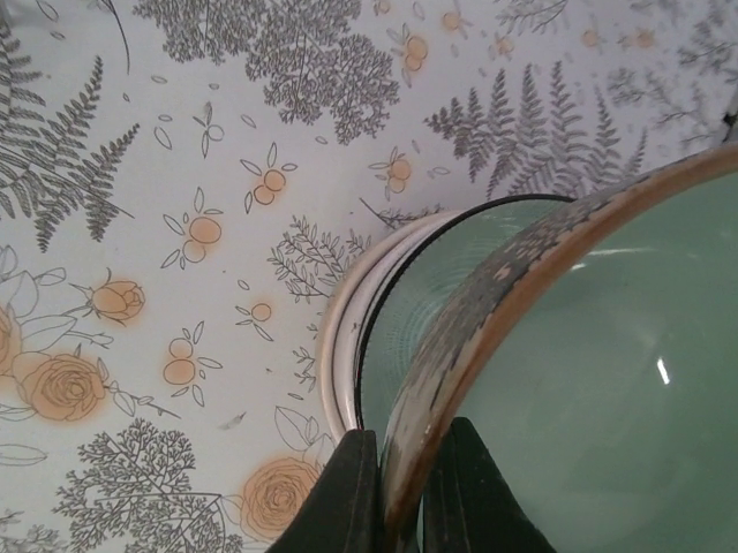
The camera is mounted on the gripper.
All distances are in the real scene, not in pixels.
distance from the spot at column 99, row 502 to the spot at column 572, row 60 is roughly 32 centimeters
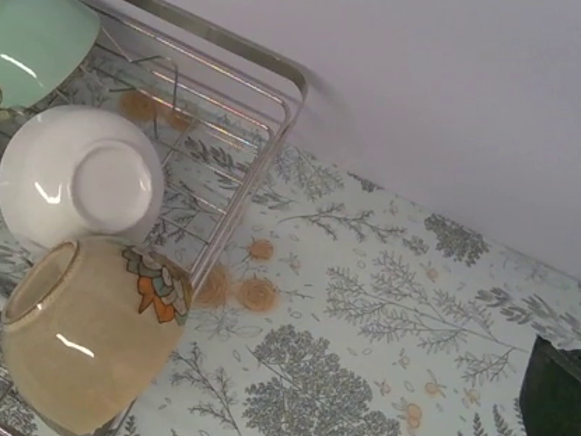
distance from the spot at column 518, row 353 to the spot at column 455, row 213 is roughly 12 centimeters
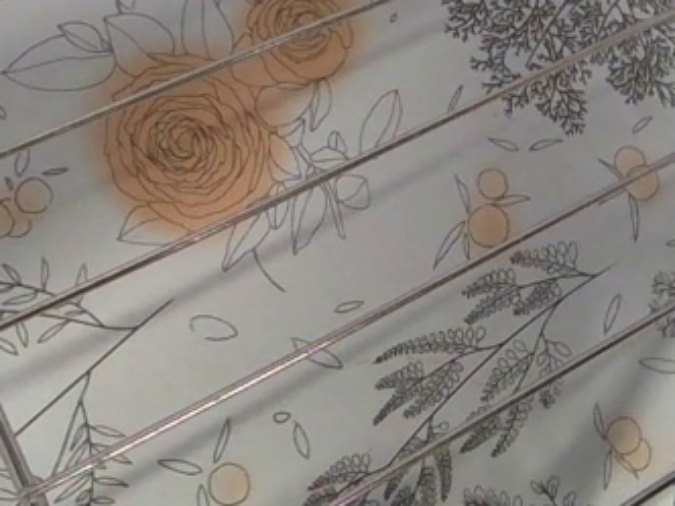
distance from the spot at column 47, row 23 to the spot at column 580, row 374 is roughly 15 centimeters
